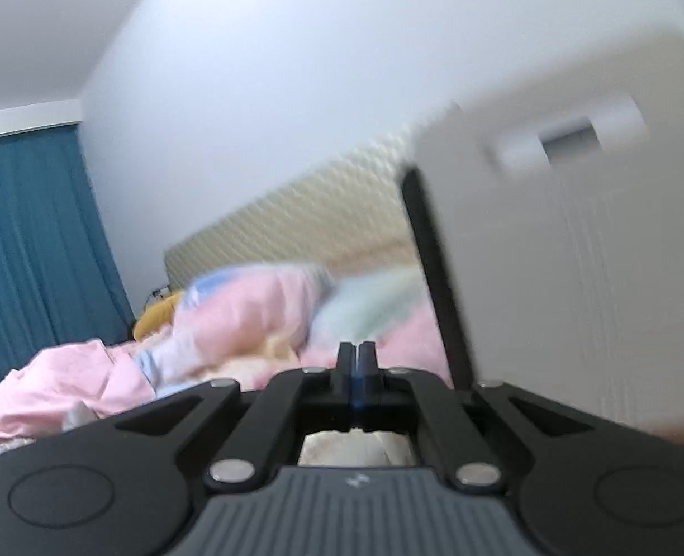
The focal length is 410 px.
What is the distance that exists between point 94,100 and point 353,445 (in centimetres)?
297.1

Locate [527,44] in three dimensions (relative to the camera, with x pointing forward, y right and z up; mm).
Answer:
(1023, 557, 695)

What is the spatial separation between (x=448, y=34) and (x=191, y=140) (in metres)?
1.336

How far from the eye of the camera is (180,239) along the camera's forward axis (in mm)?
2184

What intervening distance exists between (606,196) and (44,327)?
3016mm

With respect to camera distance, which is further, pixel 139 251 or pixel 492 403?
pixel 139 251

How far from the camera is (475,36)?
43.13 inches

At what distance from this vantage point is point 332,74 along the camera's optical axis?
1.397 m

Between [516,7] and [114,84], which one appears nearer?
[516,7]

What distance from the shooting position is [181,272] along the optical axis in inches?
83.59

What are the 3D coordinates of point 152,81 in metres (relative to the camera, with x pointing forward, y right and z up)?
(1.966, -1.064, 1.072)

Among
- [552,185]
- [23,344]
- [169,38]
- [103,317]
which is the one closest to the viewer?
[552,185]

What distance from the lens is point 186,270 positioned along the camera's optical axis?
209.2 centimetres

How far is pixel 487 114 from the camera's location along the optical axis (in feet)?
1.114

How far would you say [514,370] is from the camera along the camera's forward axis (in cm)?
37.7

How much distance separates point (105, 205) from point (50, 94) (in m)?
1.018

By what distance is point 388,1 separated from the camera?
46.99 inches

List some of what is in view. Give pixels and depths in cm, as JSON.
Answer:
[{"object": "blue curtain", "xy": [1, 256], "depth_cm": 213.7}]
